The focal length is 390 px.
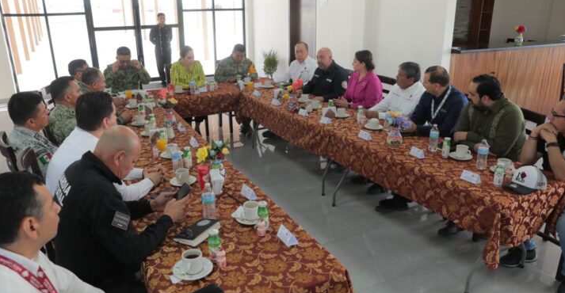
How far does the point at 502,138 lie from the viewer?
271 cm

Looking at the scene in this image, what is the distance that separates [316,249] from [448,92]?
85.4 inches

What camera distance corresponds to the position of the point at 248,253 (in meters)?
1.68

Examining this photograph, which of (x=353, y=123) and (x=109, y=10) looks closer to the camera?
(x=353, y=123)

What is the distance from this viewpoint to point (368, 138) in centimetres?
307

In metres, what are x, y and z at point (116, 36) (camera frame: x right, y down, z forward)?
(-3.67, -2.44, 8.65)

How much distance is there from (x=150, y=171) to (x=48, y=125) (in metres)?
1.27

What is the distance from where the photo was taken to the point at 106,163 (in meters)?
1.65

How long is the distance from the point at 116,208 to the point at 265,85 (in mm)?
3744

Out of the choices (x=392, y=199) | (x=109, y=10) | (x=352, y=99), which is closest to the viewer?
(x=392, y=199)

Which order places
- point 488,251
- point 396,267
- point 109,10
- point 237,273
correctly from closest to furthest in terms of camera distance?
point 237,273 < point 488,251 < point 396,267 < point 109,10

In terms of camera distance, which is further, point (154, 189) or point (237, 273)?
point (154, 189)

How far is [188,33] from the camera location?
9367 millimetres

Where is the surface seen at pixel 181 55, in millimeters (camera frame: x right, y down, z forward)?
(-1338, -1197, 5172)

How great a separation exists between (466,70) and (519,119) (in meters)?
2.93

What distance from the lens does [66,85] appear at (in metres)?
2.90

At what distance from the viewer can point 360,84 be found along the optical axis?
419cm

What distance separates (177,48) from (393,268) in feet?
25.9

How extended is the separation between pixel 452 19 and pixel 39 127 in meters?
4.73

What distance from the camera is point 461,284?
8.25 ft

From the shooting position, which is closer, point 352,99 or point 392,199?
point 392,199

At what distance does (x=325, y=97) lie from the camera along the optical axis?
14.8 feet

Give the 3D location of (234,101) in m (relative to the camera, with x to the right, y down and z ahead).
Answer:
(-0.61, -0.57, 4.96)
